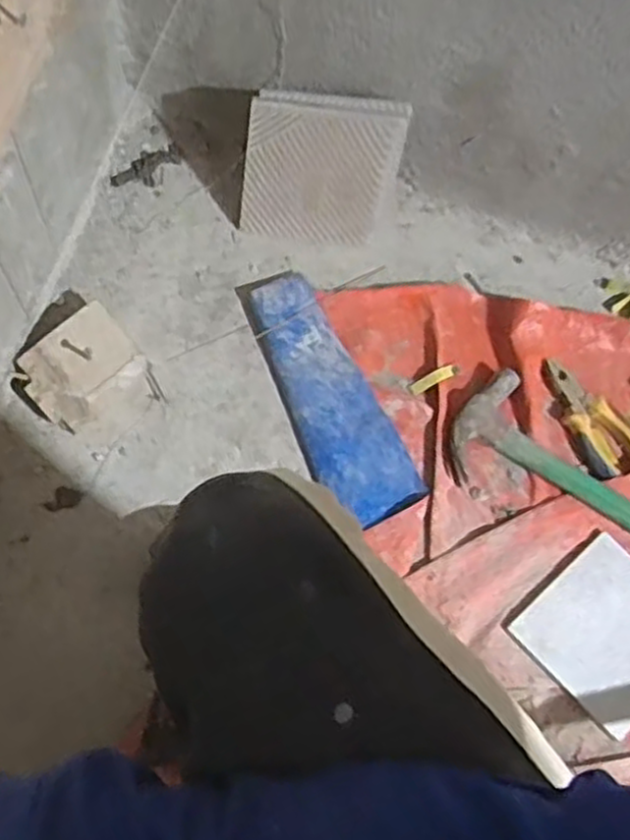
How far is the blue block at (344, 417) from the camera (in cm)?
81.5
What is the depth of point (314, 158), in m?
0.791
